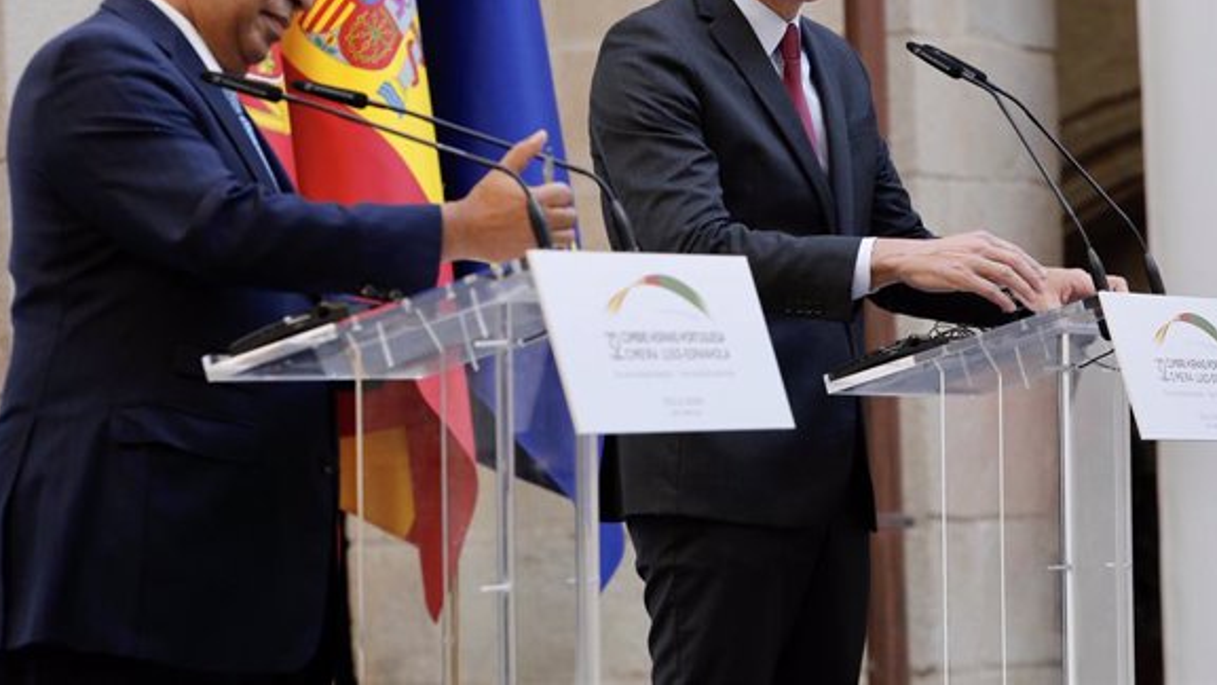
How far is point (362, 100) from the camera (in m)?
6.367
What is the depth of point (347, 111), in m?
6.102
